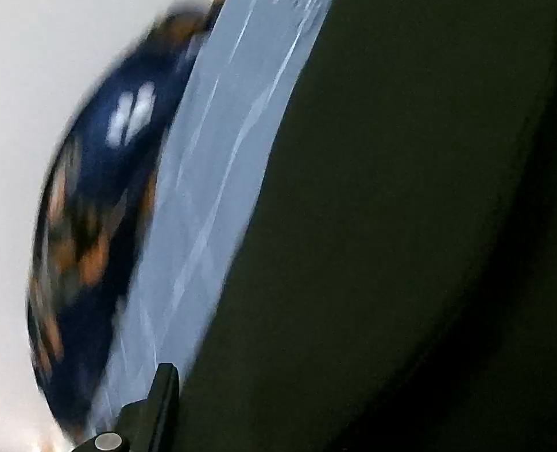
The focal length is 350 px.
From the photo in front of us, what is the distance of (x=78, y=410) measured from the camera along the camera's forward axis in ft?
1.655

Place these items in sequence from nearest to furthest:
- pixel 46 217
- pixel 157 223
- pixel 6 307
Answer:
pixel 157 223
pixel 46 217
pixel 6 307

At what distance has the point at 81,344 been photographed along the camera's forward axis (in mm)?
434

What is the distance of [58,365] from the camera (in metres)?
0.452

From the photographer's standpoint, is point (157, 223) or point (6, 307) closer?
point (157, 223)

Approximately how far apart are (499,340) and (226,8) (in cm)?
39.2

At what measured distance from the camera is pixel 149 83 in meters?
0.412

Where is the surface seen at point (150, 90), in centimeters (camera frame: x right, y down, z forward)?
(-15.3, -17.7, 40.3)

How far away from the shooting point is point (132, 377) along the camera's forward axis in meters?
0.319

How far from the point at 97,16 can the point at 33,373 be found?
0.808m

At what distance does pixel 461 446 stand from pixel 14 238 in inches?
26.85

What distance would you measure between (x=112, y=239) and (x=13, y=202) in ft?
0.870

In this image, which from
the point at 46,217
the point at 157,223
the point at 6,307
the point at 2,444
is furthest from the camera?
the point at 2,444

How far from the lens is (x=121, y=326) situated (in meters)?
0.413

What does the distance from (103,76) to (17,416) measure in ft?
3.156

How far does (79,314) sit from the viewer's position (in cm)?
41.4

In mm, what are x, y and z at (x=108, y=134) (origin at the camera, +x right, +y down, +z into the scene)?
(-205, -121, 393)

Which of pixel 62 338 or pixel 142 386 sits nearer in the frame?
pixel 142 386

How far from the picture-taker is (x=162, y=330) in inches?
10.51

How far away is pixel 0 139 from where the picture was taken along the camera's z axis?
423mm

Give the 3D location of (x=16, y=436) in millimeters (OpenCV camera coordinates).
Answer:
(-825, 655, 737)

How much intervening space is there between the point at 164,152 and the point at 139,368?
0.246 metres
